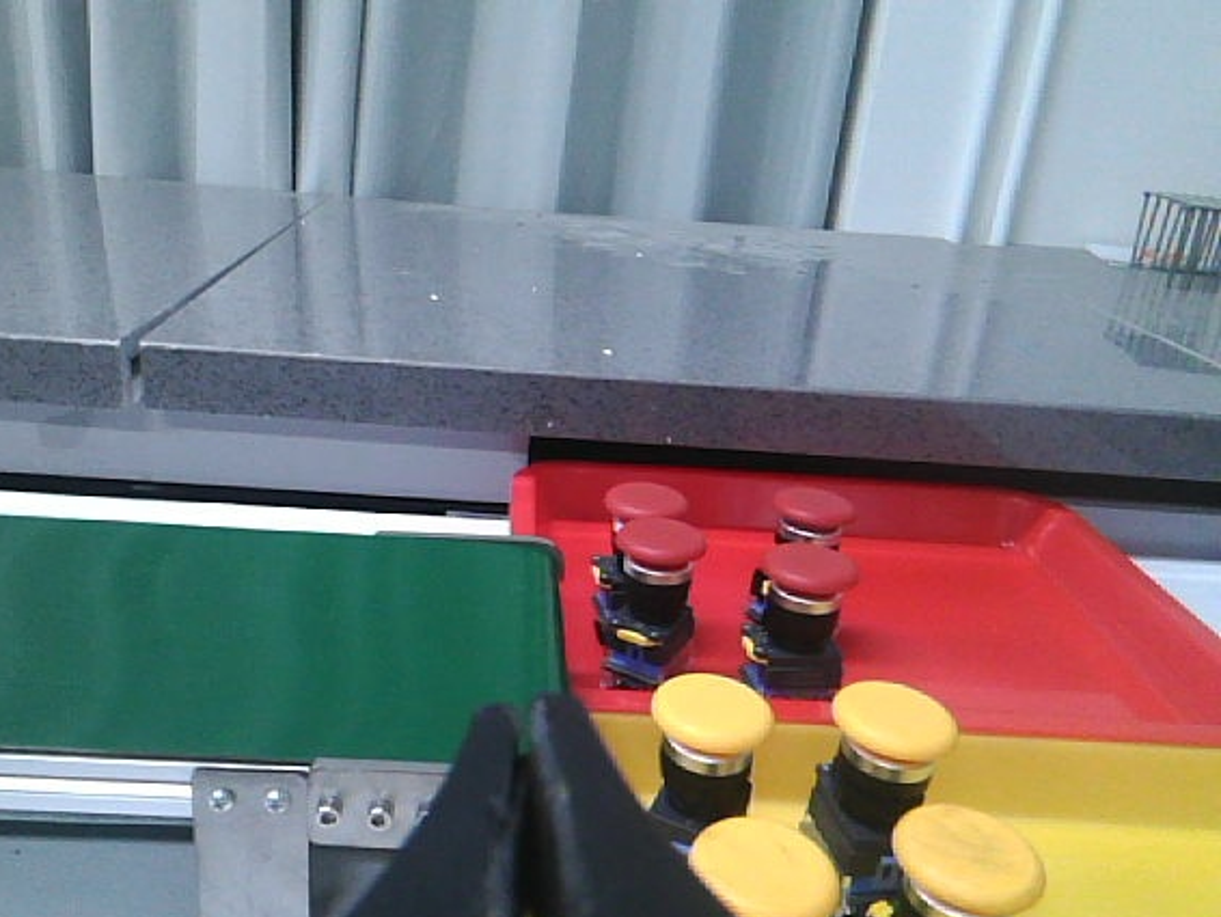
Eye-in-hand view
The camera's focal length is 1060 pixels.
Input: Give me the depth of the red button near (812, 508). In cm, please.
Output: The range from the camera to the red button near (812, 508) is 47.9 centimetres.
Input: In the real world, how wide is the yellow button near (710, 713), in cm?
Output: The yellow button near (710, 713) has a width of 3.6 centimetres.
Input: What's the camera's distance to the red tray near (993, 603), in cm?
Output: The red tray near (993, 603) is at a depth of 56.7 centimetres.
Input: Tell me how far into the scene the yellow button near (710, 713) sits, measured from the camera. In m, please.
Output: The yellow button near (710, 713) has a depth from the camera of 0.328 metres.
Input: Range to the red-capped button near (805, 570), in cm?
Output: The red-capped button near (805, 570) lies at roughly 42.2 centimetres from the camera.
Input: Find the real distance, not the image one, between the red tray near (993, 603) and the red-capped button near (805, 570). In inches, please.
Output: A string stretched from the red tray near (993, 603) to the red-capped button near (805, 570) would measure 7.9 inches.
